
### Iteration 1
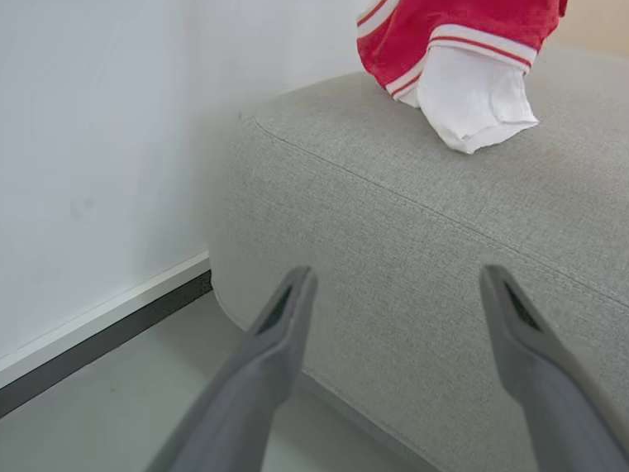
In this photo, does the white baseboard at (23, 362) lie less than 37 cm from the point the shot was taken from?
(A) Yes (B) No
(B) No
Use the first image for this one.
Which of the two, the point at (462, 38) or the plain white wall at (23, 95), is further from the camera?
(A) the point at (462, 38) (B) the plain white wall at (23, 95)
(B) the plain white wall at (23, 95)
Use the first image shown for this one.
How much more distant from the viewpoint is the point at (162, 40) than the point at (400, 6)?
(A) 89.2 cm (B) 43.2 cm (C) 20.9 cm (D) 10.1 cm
(D) 10.1 cm

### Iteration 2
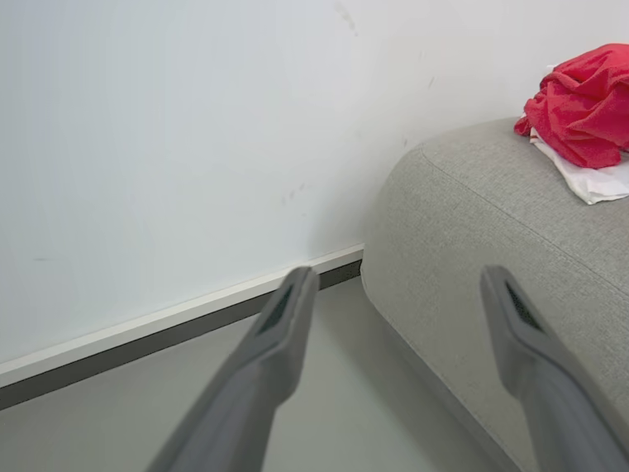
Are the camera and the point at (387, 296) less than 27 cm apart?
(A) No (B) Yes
(A) No
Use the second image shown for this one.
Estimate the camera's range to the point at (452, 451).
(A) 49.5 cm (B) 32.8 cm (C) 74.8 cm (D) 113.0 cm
(A) 49.5 cm
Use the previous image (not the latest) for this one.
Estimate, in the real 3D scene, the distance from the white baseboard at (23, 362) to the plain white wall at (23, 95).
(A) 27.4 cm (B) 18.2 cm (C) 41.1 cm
(A) 27.4 cm
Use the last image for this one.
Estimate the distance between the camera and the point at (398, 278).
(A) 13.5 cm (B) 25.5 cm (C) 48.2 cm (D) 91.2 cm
(C) 48.2 cm
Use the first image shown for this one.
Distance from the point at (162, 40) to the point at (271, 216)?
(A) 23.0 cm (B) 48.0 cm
(A) 23.0 cm
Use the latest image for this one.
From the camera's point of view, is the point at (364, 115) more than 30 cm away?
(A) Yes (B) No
(A) Yes
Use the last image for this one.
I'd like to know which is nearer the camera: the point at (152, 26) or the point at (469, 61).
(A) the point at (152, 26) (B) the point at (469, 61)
(A) the point at (152, 26)
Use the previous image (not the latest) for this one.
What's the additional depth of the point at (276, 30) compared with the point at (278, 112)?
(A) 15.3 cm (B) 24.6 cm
(A) 15.3 cm
